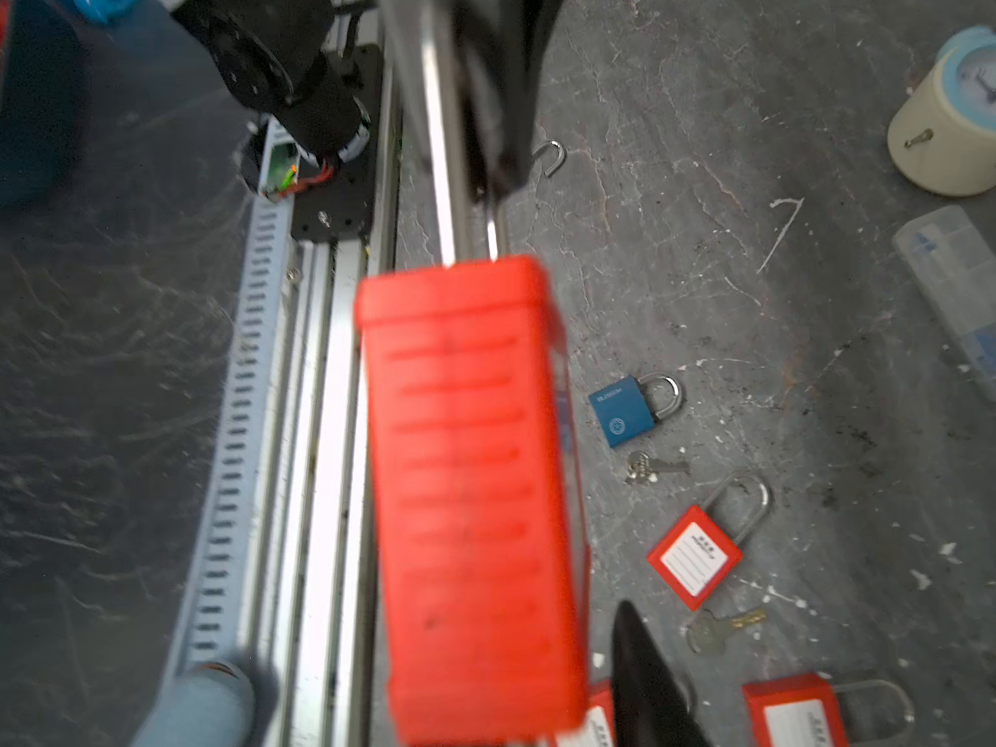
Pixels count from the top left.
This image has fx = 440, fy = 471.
Query: From the camera's view, which way would the alarm clock have to be slid to move it away from the gripper, left or right?
Result: Right
Query: Reading the image line by line, starting at the top like a page of text, which of the alarm clock or the key at 642,466 comes earlier?
Result: The alarm clock
Query: Suppose the picture is shown in a mirror. Does the alarm clock then appear on the left?
Result: Yes
Query: Cutting the print down the middle and keeping only the right piece, would you still have most of the red padlock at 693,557?
Result: Yes
Query: Say the red padlock is blown rightward. Does it drift toward the middle or the edge of the image?
Result: The edge
